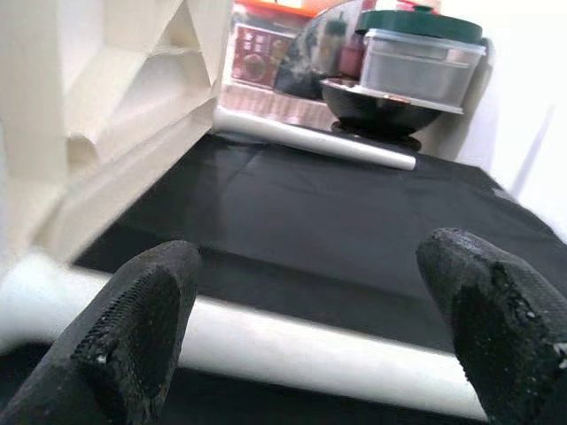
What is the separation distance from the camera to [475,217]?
543mm

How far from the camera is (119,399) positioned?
0.061 metres

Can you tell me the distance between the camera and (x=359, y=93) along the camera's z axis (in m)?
0.997

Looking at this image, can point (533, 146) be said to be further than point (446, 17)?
No

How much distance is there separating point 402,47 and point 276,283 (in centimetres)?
86.2

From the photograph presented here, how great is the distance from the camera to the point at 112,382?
0.194 ft

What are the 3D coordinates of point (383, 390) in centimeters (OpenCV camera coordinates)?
(5.4, 9.8, 19.6)

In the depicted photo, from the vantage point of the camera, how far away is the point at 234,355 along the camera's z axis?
18.8cm

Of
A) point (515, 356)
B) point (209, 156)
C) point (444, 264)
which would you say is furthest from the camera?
point (209, 156)

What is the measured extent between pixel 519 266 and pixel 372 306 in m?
0.228

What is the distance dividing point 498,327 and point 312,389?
151 mm

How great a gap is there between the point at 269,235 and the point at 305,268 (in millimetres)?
64

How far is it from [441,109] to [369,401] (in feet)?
3.017

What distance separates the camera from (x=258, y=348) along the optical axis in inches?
7.52

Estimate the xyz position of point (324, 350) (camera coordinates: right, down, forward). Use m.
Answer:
(0.022, 0.077, 0.198)

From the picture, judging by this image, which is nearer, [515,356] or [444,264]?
[515,356]

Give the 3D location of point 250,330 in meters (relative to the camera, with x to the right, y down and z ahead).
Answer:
(-0.019, 0.065, 0.195)

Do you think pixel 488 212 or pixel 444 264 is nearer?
pixel 444 264

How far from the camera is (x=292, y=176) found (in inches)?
21.31

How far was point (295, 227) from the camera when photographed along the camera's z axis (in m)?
0.396

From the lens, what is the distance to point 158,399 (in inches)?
2.90

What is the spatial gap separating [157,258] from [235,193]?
1.216ft

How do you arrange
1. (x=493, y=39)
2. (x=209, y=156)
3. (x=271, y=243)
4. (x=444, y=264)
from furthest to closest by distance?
(x=493, y=39) > (x=209, y=156) > (x=271, y=243) > (x=444, y=264)
